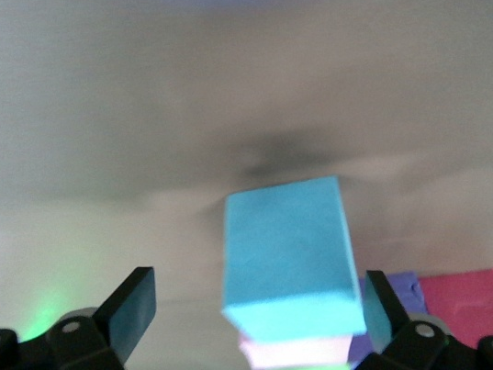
If you slide a card upward over the picture from the bottom, which of the pink block @ (315, 351) or the light blue block @ (291, 287) disappears sooner? -> The pink block
If each object's y is its pixel distance from the top edge of the image, which is farther from zero, the pink block @ (315, 351) or the light blue block @ (291, 287)? -> The pink block
